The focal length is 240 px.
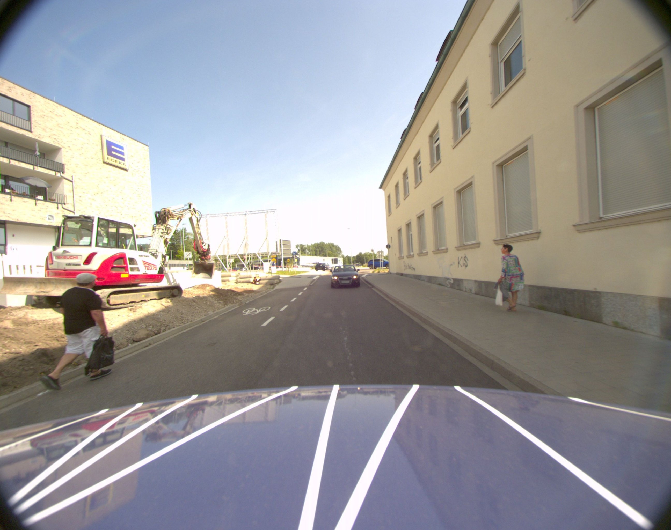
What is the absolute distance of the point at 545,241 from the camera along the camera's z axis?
17.7 ft

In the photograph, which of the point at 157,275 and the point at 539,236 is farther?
the point at 157,275

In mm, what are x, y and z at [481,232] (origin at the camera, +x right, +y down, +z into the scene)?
(4782, -1164, 7797)

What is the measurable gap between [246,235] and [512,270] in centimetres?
1722

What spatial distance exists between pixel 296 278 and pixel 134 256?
16139mm

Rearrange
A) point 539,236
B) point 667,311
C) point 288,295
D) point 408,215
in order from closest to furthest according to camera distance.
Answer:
point 667,311
point 539,236
point 288,295
point 408,215

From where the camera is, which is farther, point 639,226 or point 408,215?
point 408,215

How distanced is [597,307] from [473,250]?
4.12 metres

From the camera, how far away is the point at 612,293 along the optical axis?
13.5 feet

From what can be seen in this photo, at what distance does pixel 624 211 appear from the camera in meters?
4.05

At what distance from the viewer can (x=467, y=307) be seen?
22.9ft

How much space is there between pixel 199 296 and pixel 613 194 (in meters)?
12.8

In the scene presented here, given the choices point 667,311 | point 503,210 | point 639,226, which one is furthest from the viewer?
point 503,210

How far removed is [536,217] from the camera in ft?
18.3

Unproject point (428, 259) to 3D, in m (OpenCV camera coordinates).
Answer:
(4.91, -0.43, 12.56)

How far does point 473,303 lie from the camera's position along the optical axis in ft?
24.4

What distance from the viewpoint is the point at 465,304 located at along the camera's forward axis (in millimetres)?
7416

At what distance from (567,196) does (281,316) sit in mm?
7952

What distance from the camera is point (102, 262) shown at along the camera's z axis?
5980 millimetres

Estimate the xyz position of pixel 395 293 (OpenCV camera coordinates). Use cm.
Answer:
(272, 117, 1084)

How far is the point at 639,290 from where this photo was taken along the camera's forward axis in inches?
146

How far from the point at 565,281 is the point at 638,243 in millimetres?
1441

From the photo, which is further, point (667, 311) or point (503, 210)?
point (503, 210)
